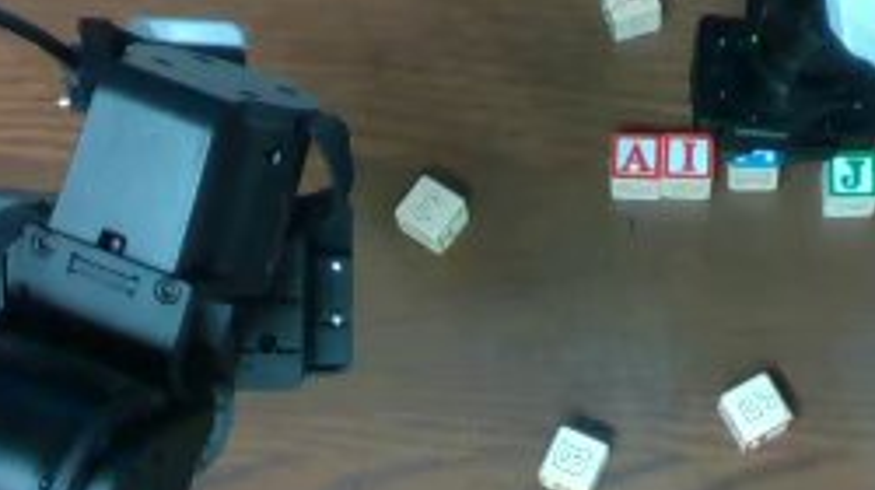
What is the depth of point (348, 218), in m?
0.60
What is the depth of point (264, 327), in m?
0.57
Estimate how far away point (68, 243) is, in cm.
43.6
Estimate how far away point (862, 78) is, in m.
0.86
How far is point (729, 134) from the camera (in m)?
0.85
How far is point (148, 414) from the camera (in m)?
0.41
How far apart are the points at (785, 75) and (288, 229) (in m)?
0.32
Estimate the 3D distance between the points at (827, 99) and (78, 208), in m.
0.47
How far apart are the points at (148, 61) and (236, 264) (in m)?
0.06
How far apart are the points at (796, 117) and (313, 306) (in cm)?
32.8
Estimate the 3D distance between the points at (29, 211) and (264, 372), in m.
0.10
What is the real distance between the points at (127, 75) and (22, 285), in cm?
6.6
